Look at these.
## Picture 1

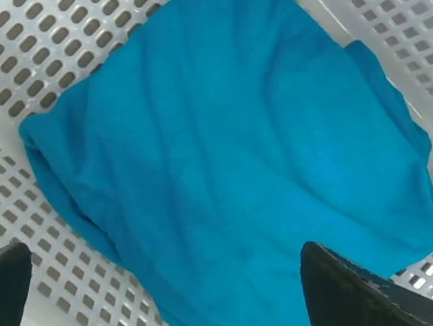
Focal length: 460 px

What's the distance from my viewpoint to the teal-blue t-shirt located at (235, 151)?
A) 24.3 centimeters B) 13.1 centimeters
A
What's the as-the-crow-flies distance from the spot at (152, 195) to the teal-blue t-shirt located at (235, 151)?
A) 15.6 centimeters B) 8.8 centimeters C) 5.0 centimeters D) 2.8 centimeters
C
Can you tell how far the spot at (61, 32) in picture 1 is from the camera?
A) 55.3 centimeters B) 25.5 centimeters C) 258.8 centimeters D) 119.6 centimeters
B
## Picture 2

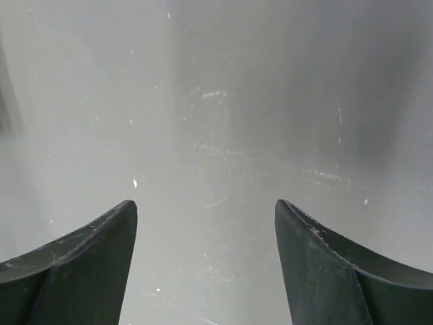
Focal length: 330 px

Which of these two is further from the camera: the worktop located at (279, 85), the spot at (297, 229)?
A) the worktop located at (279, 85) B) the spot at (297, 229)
A
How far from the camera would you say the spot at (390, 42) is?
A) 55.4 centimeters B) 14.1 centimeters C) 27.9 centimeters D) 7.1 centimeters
B
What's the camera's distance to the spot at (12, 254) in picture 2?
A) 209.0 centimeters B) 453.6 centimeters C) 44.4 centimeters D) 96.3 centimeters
C
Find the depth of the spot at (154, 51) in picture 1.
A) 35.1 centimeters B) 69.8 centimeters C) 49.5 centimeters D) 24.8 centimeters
D
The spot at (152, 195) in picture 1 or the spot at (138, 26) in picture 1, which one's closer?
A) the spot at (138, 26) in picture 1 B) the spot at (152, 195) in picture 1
B
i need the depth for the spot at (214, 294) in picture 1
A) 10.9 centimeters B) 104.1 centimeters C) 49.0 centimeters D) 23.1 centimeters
D
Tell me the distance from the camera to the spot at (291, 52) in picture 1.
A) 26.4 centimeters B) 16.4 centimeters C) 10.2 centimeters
A
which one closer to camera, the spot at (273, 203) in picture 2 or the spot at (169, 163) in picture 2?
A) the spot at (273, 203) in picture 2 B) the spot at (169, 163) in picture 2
A
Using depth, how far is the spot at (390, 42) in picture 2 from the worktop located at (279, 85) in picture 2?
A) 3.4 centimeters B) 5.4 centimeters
B
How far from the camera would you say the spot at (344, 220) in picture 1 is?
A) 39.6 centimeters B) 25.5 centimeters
B
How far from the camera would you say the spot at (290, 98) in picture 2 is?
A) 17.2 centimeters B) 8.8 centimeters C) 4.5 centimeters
A
